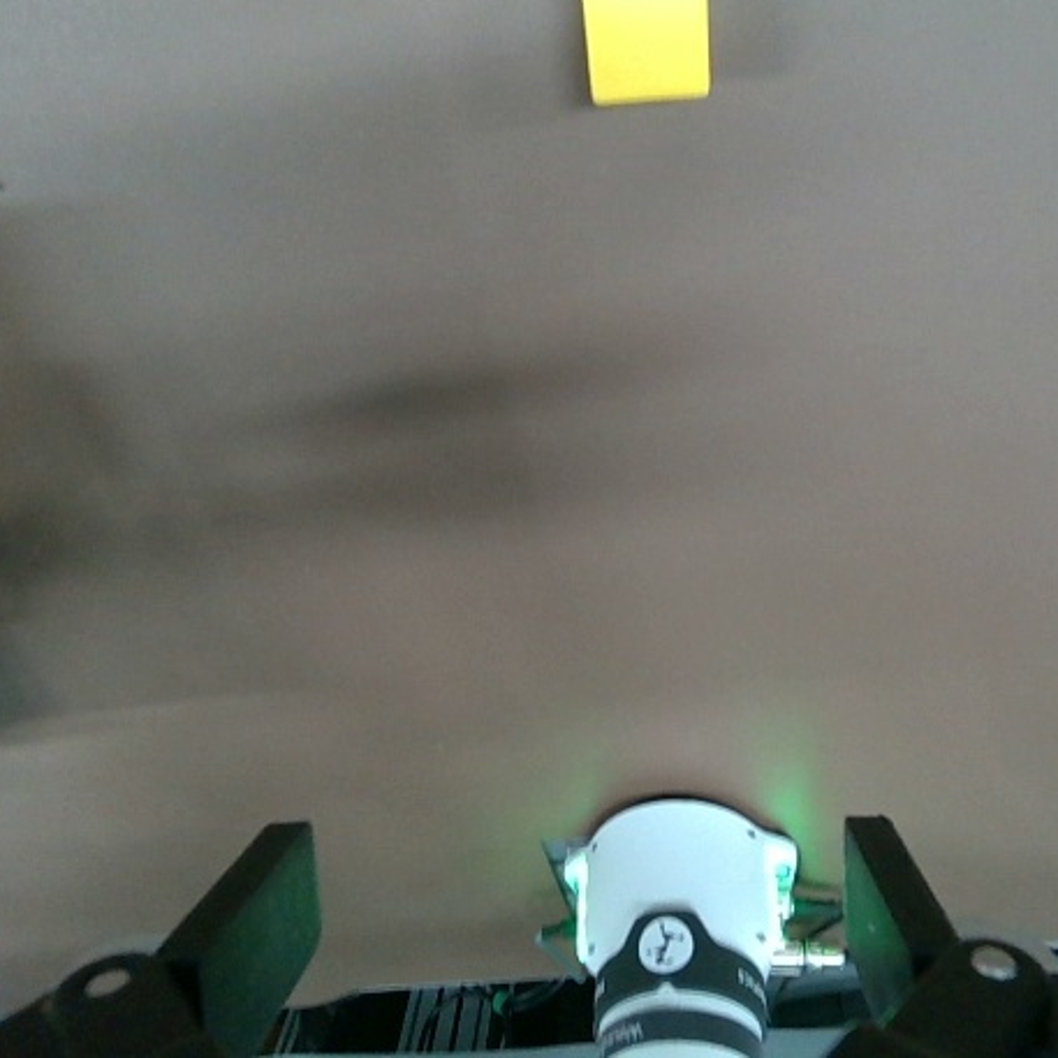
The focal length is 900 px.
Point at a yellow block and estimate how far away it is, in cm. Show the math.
Position in the image: (642, 5)
Edge pixels: (587, 37), (707, 27)
Size in the image = sqrt((707 - 587)^2 + (37 - 27)^2) = 120 px
True size ≈ 5.0 cm
Distance = focal length * true size / size in the image = 900 * 5.0 / 120 = 37.5 cm
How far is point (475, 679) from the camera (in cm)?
62.5
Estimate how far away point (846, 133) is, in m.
0.422
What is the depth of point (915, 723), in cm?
63.4
